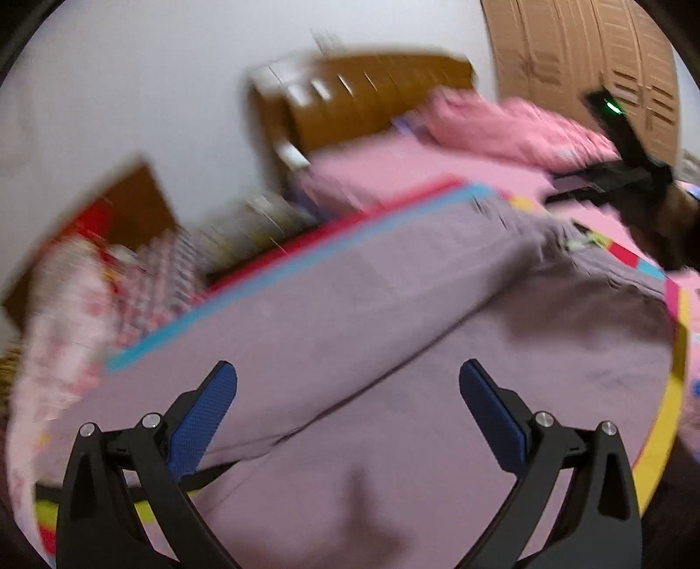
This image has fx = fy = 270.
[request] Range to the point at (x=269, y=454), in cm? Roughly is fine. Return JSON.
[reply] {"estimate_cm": 19}
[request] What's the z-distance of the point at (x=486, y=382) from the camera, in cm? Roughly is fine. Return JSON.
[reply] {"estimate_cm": 9}
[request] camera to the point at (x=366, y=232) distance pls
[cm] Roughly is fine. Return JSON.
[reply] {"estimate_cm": 40}
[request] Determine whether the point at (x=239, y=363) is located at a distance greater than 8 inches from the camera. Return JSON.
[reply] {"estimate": true}
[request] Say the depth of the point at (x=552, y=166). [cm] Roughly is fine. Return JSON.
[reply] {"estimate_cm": 65}
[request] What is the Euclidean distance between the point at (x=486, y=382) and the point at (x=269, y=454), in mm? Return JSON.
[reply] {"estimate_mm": 188}
